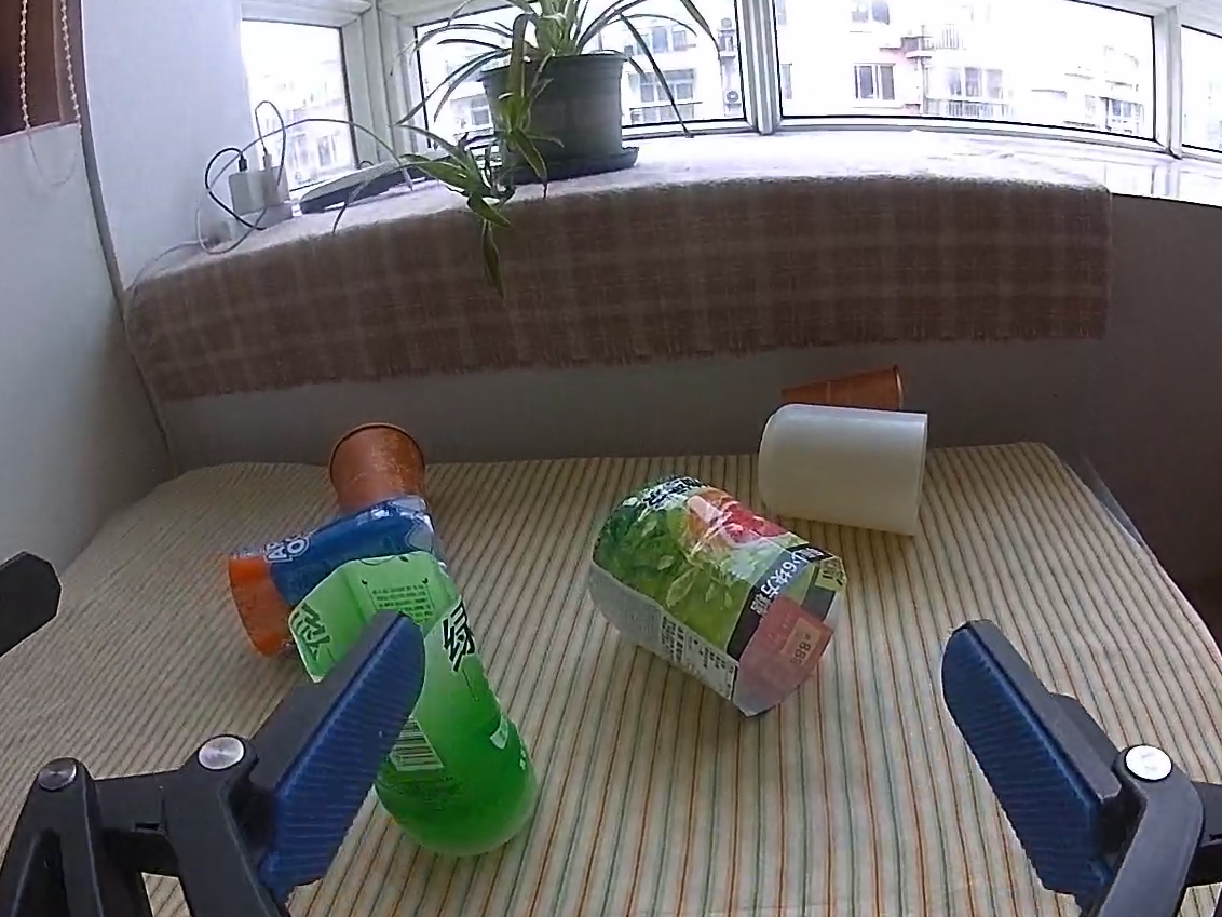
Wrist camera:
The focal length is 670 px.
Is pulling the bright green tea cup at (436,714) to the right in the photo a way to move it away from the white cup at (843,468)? no
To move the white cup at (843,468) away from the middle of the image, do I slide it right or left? right
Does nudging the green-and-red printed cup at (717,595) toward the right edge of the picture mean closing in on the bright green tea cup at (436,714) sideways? no
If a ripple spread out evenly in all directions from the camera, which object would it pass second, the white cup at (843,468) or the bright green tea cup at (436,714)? the white cup
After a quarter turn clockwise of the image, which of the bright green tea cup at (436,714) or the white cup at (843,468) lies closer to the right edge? the white cup
